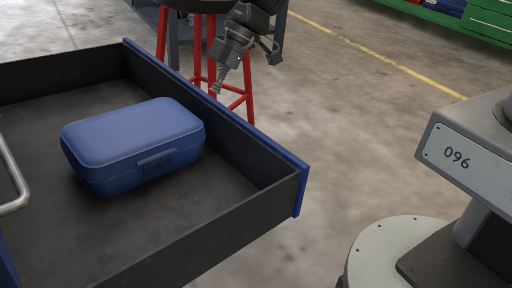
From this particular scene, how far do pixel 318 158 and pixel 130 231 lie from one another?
107.1cm

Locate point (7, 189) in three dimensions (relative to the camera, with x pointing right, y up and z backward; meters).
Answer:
(-0.380, -0.070, -0.540)

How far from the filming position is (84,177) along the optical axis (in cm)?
50.6

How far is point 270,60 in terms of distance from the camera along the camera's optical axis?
691 mm

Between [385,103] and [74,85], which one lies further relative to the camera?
[385,103]

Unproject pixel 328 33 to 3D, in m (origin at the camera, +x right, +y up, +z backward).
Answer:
(0.581, 0.886, -2.827)

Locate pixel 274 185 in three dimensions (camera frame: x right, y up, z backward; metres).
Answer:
(0.025, -0.055, -0.467)

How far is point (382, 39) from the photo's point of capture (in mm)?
2820

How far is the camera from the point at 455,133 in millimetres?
443

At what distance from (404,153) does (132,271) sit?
56.30 inches

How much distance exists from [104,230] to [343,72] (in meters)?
1.972

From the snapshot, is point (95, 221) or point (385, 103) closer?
point (95, 221)

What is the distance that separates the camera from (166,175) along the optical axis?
59.6cm

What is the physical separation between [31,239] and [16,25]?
8.255 feet

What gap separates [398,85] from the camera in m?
2.131

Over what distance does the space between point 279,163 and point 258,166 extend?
0.179 ft

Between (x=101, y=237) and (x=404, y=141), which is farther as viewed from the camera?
(x=404, y=141)

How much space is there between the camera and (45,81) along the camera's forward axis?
2.470 ft

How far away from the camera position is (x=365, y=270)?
750mm

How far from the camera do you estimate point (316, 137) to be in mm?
1597

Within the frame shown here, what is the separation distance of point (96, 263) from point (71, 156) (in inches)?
6.75

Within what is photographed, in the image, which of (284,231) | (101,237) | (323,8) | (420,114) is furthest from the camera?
(323,8)

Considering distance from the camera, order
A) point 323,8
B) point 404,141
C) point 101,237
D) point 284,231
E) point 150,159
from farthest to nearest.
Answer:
point 323,8 → point 404,141 → point 284,231 → point 150,159 → point 101,237
